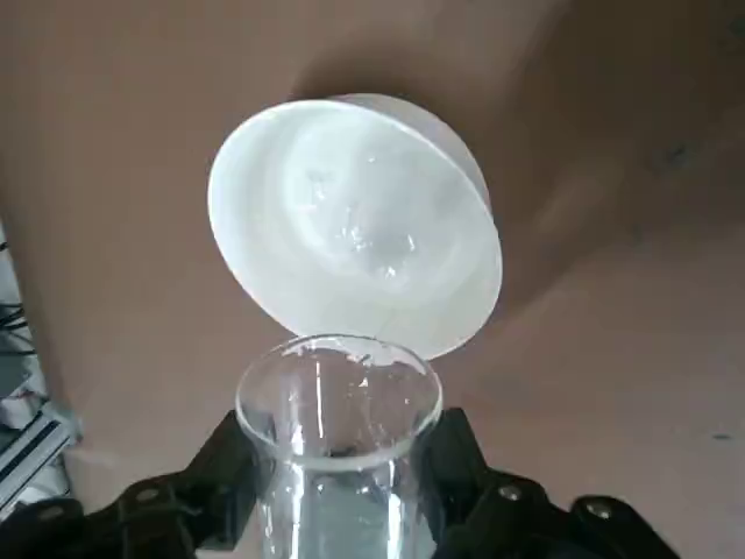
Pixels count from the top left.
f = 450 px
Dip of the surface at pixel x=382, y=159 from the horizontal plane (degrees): 1
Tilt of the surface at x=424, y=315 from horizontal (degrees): 62
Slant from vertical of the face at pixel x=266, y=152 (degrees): 20
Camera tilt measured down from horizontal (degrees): 46
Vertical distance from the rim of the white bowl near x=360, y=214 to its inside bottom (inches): 1.6
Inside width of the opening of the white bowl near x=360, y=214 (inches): 4.4
